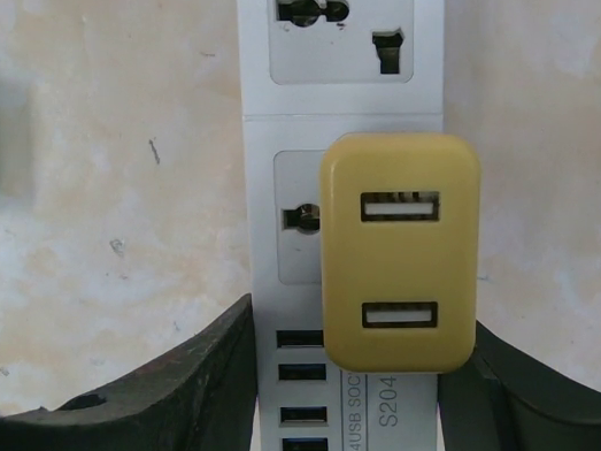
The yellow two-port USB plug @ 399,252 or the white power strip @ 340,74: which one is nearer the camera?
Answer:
The yellow two-port USB plug
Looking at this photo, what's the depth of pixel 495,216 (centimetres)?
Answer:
15.4 centimetres
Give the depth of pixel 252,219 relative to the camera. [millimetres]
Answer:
125 millimetres
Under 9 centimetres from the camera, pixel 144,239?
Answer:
No
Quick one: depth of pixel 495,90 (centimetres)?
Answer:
14.8 centimetres
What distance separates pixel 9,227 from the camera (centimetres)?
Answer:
16.0 centimetres
